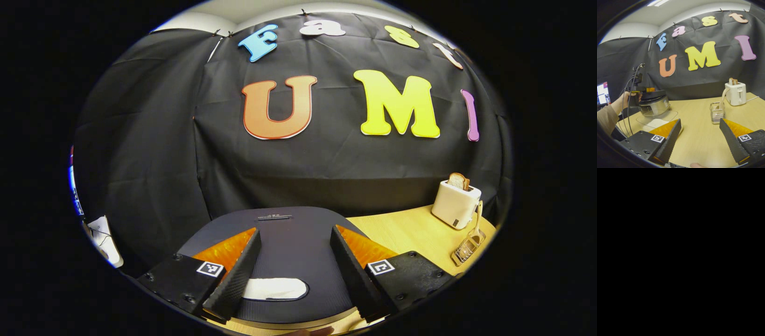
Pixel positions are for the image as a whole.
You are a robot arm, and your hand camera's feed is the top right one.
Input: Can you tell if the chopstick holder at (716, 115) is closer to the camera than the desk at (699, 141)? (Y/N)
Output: N
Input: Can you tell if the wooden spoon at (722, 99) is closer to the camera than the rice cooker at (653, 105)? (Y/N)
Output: Y
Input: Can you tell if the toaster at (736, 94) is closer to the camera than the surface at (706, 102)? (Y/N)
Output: Y
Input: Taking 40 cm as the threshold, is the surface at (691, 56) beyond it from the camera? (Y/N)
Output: Y
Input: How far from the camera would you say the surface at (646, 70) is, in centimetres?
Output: roughly 122.5 cm
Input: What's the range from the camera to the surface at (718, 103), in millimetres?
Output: roughly 376 mm
